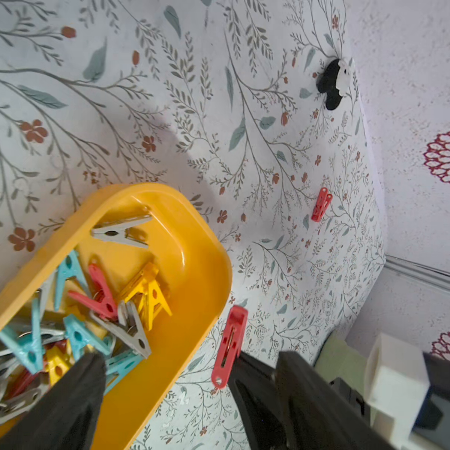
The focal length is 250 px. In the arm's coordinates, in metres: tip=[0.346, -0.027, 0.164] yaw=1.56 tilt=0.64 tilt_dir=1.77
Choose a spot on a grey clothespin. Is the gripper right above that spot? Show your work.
Grey clothespin: pixel (110, 231)
Going straight down, the gripper lands at: (91, 237)
Gap right in the image ≈ 0.018 m
Gap up in the image ≈ -0.002 m
Image right, in the arm's axes = (cos(yaw), sin(yaw)) = (cos(1.56), sin(1.56)) = (0.011, 1.000)
Image up, in the arm's axes = (-sin(yaw), cos(yaw)) = (-1.000, 0.011)
Move = gap right * image right + gap up * image up = 0.018 * (0.011, 1.000) + (-0.002) * (-1.000, 0.011) = (0.002, 0.018) m
New position = tip + move = (0.346, -0.027) + (0.002, 0.018) = (0.348, -0.009) m
Length of the move = sqrt(0.002^2 + 0.018^2) = 0.018 m
Lined up (within 0.02 m)? 0.018 < 0.02, so yes
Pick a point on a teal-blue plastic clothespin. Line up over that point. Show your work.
Teal-blue plastic clothespin: pixel (70, 269)
Going straight down, the gripper lands at: (91, 237)
Gap right in the image ≈ -0.019 m
Gap up in the image ≈ -0.022 m
Image right, in the arm's axes = (cos(yaw), sin(yaw)) = (cos(1.56), sin(1.56)) = (0.011, 1.000)
Image up, in the arm's axes = (-sin(yaw), cos(yaw)) = (-1.000, 0.011)
Move = gap right * image right + gap up * image up = -0.019 * (0.011, 1.000) + (-0.022) * (-1.000, 0.011) = (0.022, -0.019) m
New position = tip + move = (0.346, -0.027) + (0.022, -0.019) = (0.368, -0.046) m
Length of the move = sqrt(0.022^2 + (-0.019)^2) = 0.029 m
Lined up before moving (within 0.02 m)? 0.029 >= 0.02, so no
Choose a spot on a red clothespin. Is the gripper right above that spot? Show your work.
Red clothespin: pixel (325, 197)
Going straight down, the gripper lands at: (91, 237)
Gap right in the image ≈ 0.391 m
Gap up in the image ≈ -0.031 m (as if seen from straight overhead; perspective puts the point's pixel above the landing spot)
Image right, in the arm's axes = (cos(yaw), sin(yaw)) = (cos(1.56), sin(1.56)) = (0.011, 1.000)
Image up, in the arm's axes = (-sin(yaw), cos(yaw)) = (-1.000, 0.011)
Move = gap right * image right + gap up * image up = 0.391 * (0.011, 1.000) + (-0.031) * (-1.000, 0.011) = (0.035, 0.391) m
New position = tip + move = (0.346, -0.027) + (0.035, 0.391) = (0.381, 0.364) m
Length of the move = sqrt(0.035^2 + 0.391^2) = 0.393 m
Lined up (within 0.02 m)? 0.393 >= 0.02, so no
